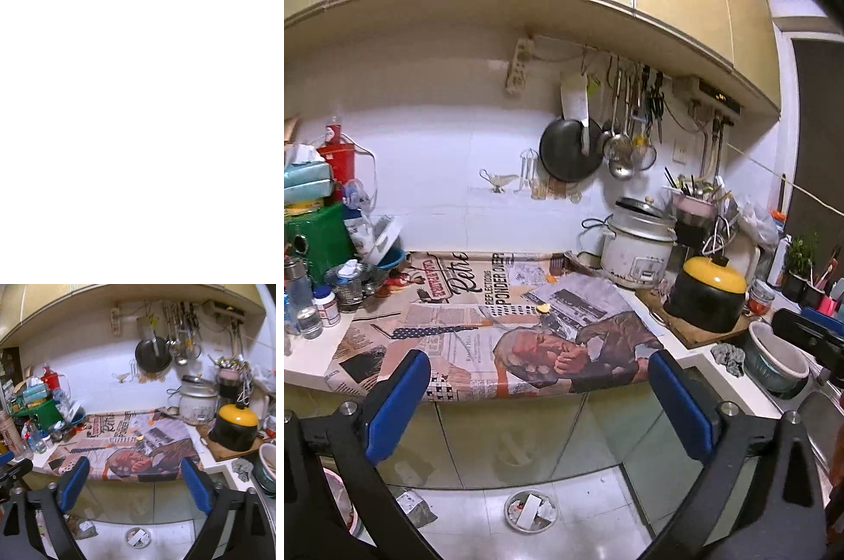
What's the distance to the yellow lid at x=714, y=273 from the camera position? Use millimetres. Just the number.
Answer: 657
Which is at less depth: the white rice cooker at x=637, y=255 or the newspaper-print sheet at x=496, y=328?
Answer: newspaper-print sheet
From where this photo was taken, how far away is the point at x=377, y=226? Use millimetres. Just the number.
Answer: 643
Compute the norm of the vector from the point at x=600, y=196 to the white rice cooker at x=637, y=255. Use millimetres. Just the number.
Answer: 273
